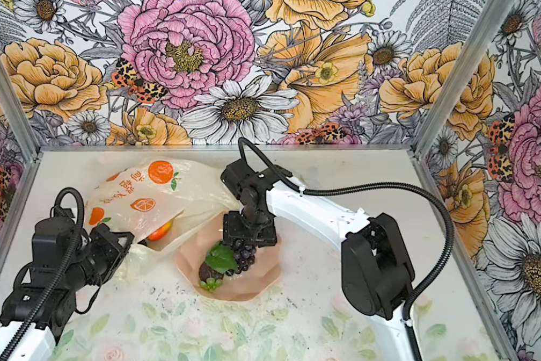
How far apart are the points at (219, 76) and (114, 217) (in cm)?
48.9
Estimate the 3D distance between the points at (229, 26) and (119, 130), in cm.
46.5
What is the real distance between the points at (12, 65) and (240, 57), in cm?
59.6
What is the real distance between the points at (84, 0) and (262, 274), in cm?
75.9
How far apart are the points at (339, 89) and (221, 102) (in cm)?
33.1
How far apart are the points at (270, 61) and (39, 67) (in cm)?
60.9
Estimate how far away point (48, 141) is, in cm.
127.5
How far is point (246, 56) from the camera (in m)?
1.055
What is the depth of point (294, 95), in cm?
115.3
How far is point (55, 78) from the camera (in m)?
1.102
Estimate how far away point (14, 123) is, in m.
1.184
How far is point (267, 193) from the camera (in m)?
0.712
